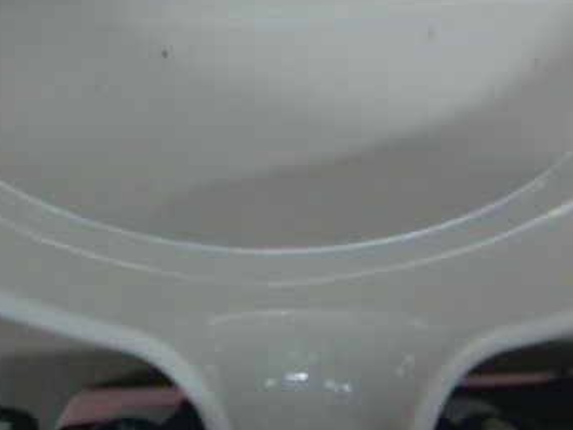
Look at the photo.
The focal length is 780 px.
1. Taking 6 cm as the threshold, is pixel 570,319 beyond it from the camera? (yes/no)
yes
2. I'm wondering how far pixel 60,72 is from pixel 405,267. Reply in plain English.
roughly 8.1 cm
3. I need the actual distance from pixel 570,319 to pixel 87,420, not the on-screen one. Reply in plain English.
Looks like 8.1 cm.
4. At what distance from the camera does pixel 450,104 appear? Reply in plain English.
The depth is 16.8 cm.
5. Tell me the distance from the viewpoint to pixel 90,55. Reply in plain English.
Roughly 16.1 cm from the viewpoint.
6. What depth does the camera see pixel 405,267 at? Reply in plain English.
Its depth is about 15.0 cm.
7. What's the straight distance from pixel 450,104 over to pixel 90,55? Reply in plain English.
Roughly 7.7 cm.
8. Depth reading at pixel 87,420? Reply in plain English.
Its depth is about 12.8 cm.
